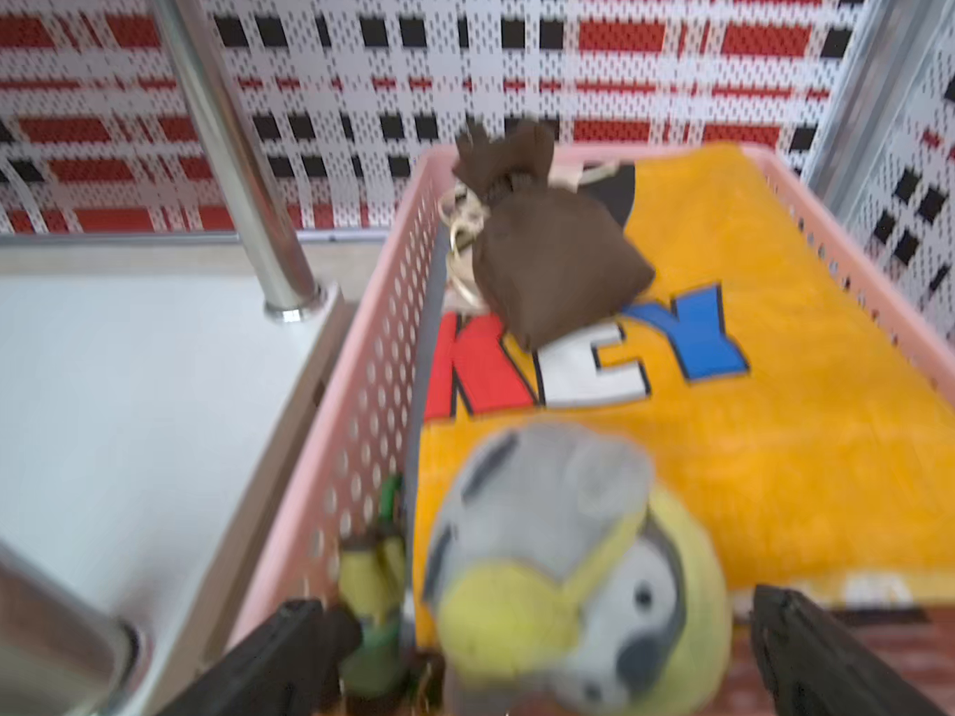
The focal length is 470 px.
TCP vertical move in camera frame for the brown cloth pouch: up
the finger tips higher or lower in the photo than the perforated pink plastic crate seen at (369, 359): lower
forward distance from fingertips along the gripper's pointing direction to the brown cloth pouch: 147 millimeters
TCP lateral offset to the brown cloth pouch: right 6 millimeters
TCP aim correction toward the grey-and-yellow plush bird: right 11 millimeters, up 4 millimeters
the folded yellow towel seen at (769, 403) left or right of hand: right
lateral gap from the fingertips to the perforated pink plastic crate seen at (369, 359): left 75 millimeters
